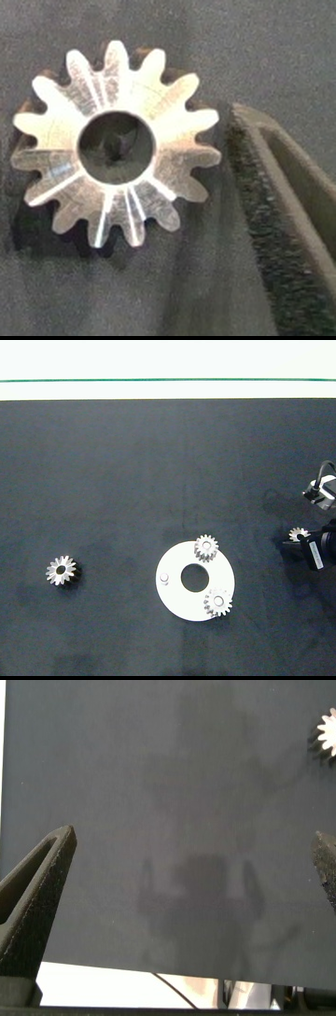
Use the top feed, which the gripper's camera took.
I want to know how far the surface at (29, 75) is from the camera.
12.8 centimeters.
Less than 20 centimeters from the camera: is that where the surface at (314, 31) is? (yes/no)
Yes.
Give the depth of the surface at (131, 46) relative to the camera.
13.1 centimeters.
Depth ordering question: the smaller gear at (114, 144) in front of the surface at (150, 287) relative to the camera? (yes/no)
Yes.
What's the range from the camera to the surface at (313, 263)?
8.6 centimeters.
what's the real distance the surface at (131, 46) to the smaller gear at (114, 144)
2.7 centimeters.
